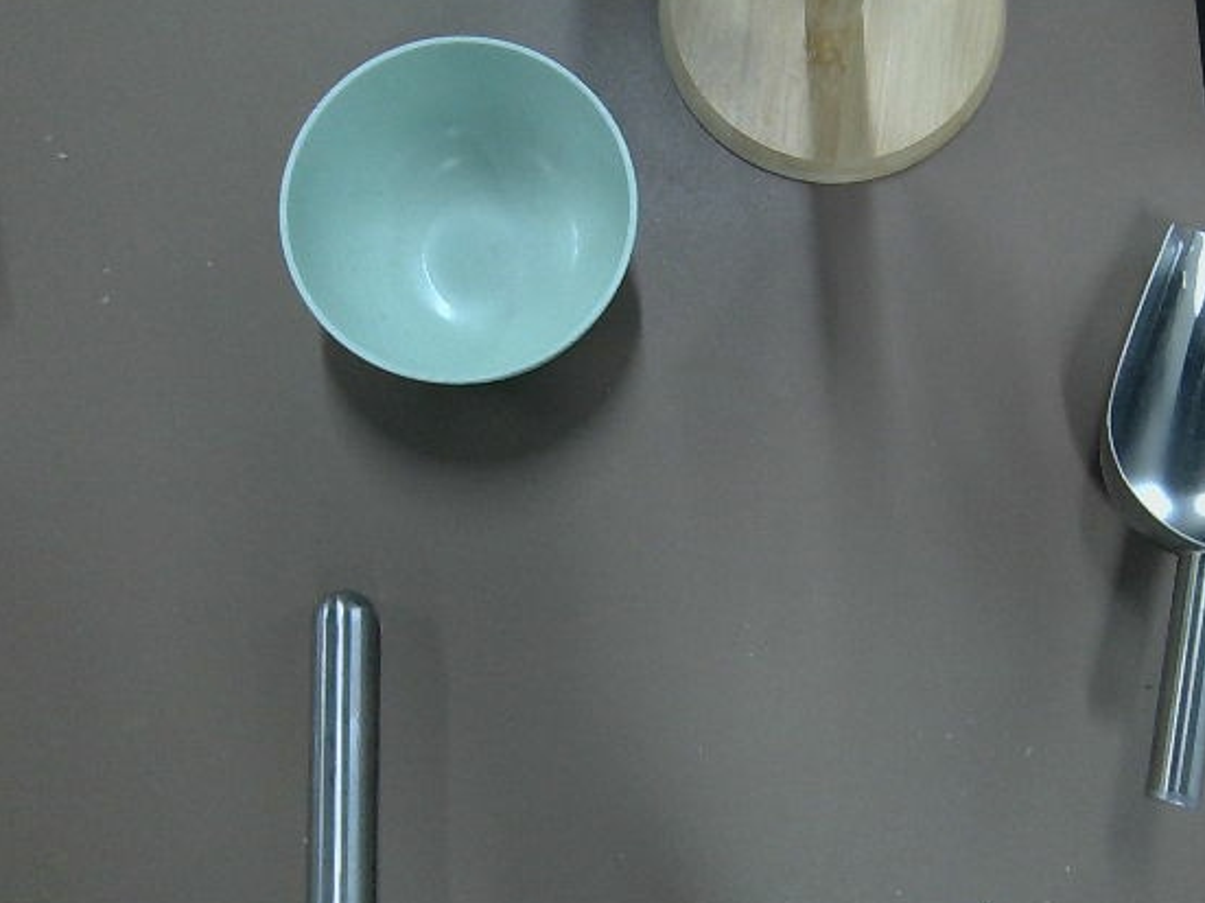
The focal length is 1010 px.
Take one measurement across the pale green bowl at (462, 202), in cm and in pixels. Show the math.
True size ≈ 13.3 cm
Edge pixels: (281, 209), (635, 209)
Size in the image = 635 − 281 = 354 px
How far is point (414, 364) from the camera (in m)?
0.394
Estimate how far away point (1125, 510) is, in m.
0.398
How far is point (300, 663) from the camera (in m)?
0.421
